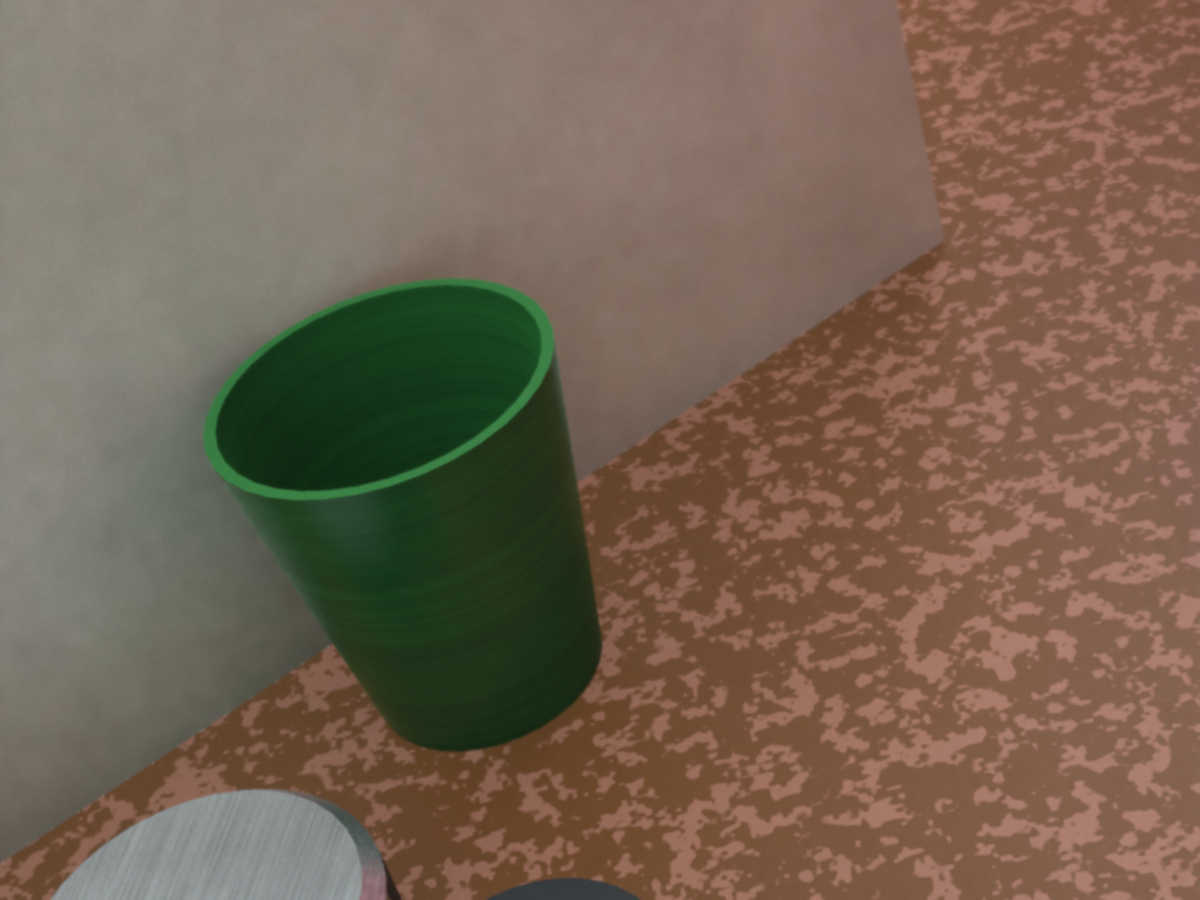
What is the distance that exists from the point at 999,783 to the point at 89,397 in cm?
23.0

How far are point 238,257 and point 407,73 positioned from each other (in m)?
0.062

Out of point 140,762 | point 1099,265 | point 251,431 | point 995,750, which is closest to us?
point 995,750

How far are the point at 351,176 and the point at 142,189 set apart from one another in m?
0.055

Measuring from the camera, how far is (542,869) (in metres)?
0.502

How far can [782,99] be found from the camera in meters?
0.611

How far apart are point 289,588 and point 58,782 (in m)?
0.076

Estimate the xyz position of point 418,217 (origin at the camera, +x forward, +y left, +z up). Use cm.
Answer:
(55.6, 4.6, 5.9)

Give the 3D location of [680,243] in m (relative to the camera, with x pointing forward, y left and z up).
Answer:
(0.609, -0.022, 0.057)

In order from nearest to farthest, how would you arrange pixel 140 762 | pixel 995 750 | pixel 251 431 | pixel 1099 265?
pixel 995 750 → pixel 251 431 → pixel 140 762 → pixel 1099 265

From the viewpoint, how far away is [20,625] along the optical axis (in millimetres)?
532

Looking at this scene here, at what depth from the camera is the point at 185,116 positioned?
0.509 m

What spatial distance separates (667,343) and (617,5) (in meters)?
0.101

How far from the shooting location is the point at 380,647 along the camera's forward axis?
1.695ft

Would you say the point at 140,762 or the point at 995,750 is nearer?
the point at 995,750

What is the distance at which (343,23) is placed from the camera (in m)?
0.524

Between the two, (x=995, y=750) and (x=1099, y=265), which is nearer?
(x=995, y=750)

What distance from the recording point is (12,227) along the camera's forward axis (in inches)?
19.46

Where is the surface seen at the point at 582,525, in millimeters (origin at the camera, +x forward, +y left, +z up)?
(535, 4, -18)

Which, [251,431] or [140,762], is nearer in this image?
[251,431]

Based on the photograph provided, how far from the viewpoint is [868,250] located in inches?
25.67

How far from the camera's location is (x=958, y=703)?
0.510m

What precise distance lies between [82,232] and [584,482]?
172 millimetres
